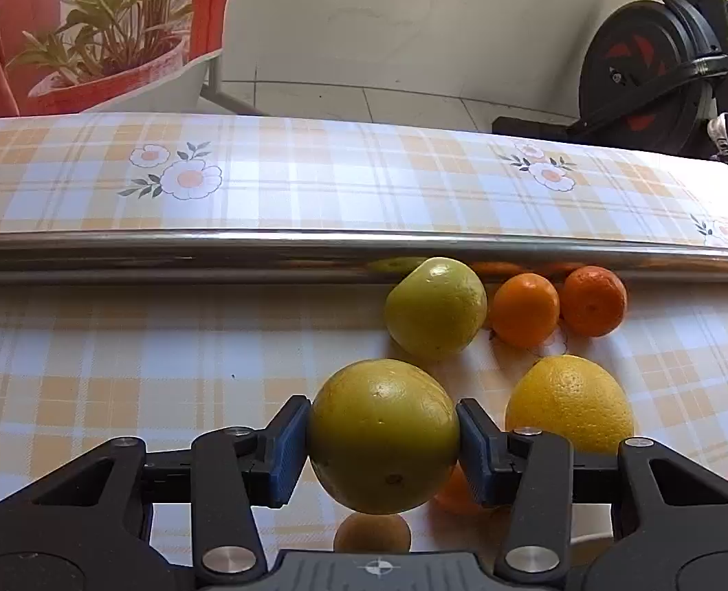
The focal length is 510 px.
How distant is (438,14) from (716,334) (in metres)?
1.204

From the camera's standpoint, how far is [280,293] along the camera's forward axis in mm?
259

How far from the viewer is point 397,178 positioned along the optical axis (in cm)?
34.2

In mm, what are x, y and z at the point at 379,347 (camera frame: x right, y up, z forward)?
(8, -25, 252)

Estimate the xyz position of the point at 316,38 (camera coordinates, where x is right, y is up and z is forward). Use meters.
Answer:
(-0.127, 0.665, 1.218)

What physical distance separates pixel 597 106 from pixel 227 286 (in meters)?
1.283

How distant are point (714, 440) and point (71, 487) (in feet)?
1.040

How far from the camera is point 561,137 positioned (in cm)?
132.4

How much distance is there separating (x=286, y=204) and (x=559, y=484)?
254mm

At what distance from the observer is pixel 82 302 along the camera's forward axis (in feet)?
0.759

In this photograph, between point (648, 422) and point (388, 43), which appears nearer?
point (648, 422)

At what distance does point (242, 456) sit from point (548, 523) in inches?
2.45

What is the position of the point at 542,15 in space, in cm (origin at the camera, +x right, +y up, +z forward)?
(50.2, 79.5, 124.3)

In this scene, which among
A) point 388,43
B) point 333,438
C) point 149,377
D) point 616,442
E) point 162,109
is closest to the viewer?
point 333,438

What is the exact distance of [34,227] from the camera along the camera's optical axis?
0.256 m

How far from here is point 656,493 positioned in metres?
0.070

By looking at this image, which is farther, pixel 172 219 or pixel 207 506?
pixel 172 219

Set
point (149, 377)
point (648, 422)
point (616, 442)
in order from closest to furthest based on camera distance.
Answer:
point (616, 442) < point (149, 377) < point (648, 422)

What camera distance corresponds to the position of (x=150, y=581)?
0.054 metres

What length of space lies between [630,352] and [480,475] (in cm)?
22.1

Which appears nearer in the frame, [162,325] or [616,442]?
[616,442]

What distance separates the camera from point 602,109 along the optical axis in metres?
1.169

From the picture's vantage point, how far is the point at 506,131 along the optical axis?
1319 millimetres
